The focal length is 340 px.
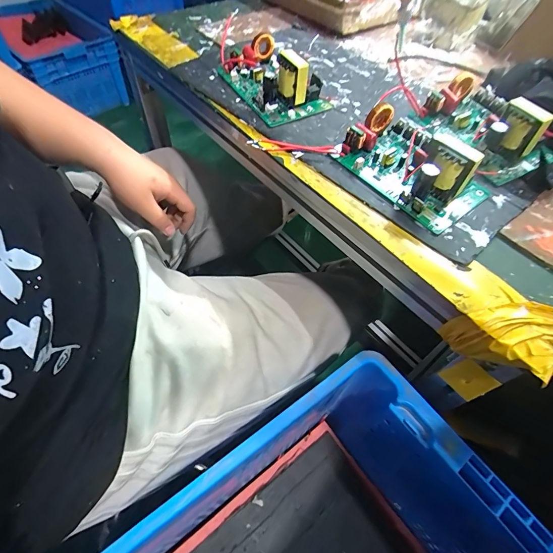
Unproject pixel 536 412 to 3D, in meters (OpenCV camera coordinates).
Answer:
(0.354, 0.186, 0.459)

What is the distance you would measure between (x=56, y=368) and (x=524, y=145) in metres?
0.453

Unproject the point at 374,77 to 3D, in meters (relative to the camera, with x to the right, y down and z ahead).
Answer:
(0.141, -0.286, 0.485)

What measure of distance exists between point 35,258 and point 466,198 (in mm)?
360

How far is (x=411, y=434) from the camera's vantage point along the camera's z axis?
0.368 metres

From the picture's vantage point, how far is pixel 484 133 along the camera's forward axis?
358 mm

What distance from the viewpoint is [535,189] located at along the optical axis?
0.342 meters

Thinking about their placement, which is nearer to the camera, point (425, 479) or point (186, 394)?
point (186, 394)

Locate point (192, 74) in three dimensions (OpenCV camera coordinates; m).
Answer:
(-0.117, -0.284, 0.475)

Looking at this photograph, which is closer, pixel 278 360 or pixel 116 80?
pixel 278 360

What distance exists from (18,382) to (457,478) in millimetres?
383

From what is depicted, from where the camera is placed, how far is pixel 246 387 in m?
0.387

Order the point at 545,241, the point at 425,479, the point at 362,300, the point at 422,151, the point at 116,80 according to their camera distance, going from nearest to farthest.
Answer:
the point at 545,241 < the point at 422,151 < the point at 425,479 < the point at 362,300 < the point at 116,80

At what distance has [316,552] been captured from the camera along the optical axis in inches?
18.29

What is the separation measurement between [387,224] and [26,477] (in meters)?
0.352

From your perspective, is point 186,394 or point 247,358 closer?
point 186,394

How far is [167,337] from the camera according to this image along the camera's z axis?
0.346 meters

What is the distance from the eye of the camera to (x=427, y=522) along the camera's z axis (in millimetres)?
448

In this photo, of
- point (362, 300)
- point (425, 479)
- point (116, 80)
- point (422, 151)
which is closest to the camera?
point (422, 151)

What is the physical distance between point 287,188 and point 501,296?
0.244m

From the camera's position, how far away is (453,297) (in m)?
0.279

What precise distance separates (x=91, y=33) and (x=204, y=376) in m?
2.101

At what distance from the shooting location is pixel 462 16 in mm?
502
